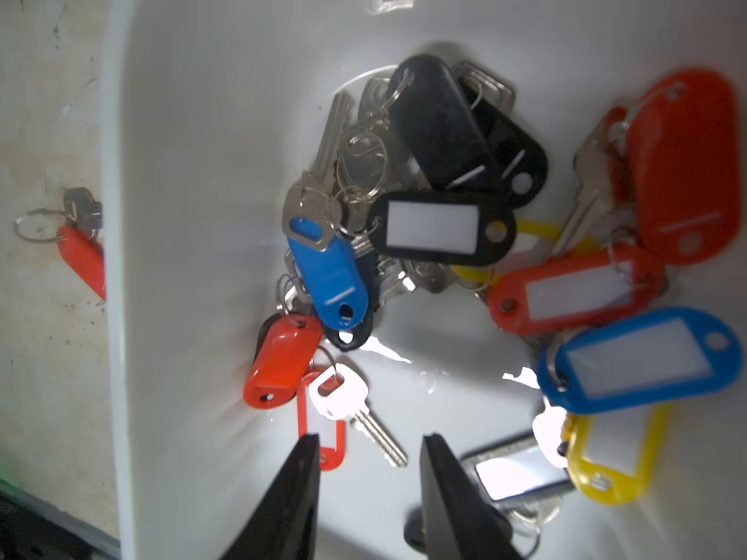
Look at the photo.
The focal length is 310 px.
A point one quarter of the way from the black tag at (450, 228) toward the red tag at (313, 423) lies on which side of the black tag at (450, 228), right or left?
left
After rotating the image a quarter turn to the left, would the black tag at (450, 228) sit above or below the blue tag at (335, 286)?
above
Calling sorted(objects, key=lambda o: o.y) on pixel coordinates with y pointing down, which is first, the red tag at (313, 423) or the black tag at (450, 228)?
the black tag
